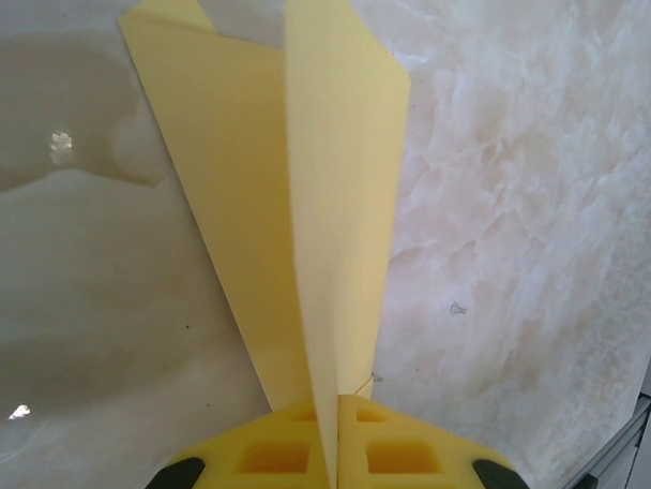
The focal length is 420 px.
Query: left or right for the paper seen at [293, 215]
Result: left
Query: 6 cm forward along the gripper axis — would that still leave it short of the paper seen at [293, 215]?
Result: no
